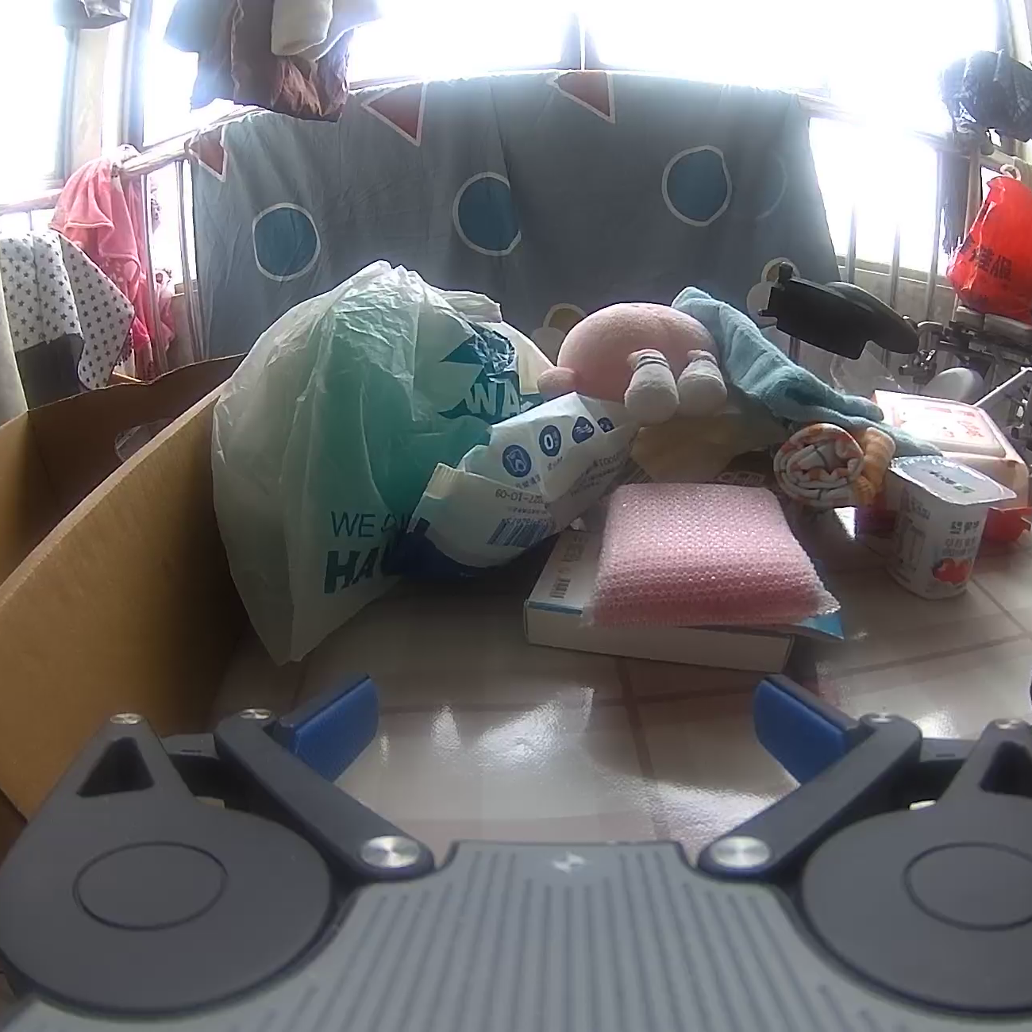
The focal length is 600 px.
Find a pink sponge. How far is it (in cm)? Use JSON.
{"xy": [687, 553], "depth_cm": 22.8}
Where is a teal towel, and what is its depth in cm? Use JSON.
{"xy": [752, 363], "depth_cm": 31.3}
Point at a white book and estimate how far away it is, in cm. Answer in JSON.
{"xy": [563, 589], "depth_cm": 26.6}
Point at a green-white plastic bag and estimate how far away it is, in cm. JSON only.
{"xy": [383, 378], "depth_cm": 25.9}
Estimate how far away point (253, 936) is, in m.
0.04
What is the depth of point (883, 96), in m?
1.26
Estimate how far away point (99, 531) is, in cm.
16.7
